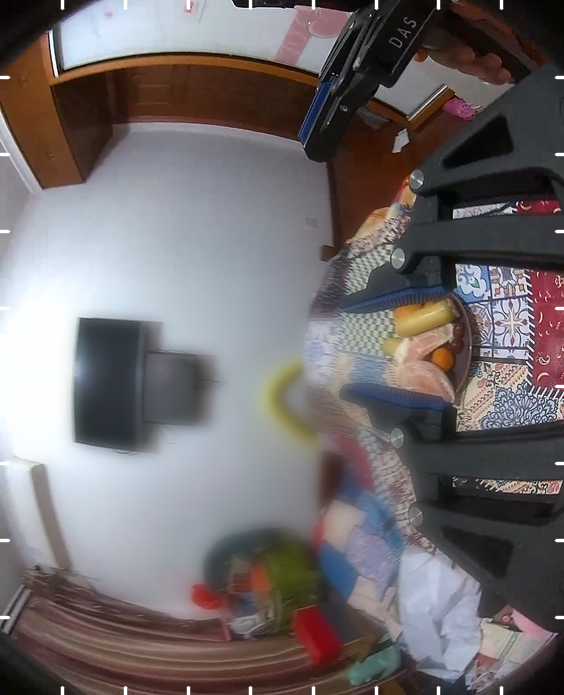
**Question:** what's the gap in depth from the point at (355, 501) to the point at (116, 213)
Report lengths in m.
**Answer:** about 0.56 m

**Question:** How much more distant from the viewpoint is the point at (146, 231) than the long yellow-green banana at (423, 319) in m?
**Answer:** about 1.09 m

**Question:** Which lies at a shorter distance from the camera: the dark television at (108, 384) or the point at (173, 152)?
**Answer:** the dark television at (108, 384)

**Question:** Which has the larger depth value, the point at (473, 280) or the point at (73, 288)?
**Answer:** the point at (73, 288)

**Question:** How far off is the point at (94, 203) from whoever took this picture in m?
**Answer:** about 1.35 m

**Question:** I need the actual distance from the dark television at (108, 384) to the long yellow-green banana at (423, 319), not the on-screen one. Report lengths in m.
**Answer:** about 1.46 m

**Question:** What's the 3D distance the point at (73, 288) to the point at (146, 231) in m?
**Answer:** about 0.60 m

